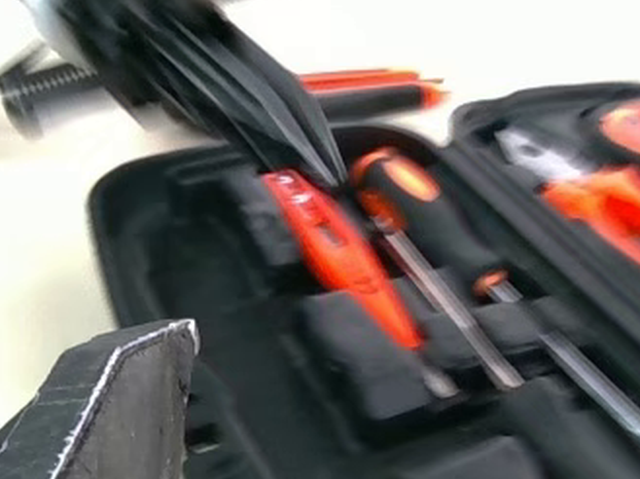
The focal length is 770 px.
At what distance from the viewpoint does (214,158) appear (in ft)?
0.982

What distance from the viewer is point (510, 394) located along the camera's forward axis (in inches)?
8.34

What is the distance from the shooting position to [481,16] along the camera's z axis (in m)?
0.549

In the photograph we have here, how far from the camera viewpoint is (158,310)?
0.244 meters

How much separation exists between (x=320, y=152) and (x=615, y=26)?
0.364m

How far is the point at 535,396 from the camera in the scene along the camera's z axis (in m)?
0.210

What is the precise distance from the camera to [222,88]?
0.266m

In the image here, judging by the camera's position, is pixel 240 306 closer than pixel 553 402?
No

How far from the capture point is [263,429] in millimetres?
212

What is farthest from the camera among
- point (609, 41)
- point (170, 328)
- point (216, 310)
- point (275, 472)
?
point (609, 41)

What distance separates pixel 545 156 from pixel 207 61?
0.153 meters

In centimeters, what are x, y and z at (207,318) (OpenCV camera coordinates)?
(-3.6, 2.6, 25.2)

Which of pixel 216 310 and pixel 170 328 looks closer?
pixel 170 328

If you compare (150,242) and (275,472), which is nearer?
(275,472)

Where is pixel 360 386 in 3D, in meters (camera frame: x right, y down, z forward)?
(0.012, 0.042, 0.217)

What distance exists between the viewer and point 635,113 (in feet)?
1.200

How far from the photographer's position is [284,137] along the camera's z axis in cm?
27.8

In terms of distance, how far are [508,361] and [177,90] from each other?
145 millimetres

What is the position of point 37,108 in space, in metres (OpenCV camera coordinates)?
(-0.094, -0.043, 0.271)

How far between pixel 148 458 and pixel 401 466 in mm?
134

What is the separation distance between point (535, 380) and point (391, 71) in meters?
0.245

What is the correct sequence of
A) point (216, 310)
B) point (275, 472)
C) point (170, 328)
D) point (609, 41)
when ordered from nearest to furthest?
point (170, 328) < point (275, 472) < point (216, 310) < point (609, 41)

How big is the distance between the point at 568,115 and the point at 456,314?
168 millimetres
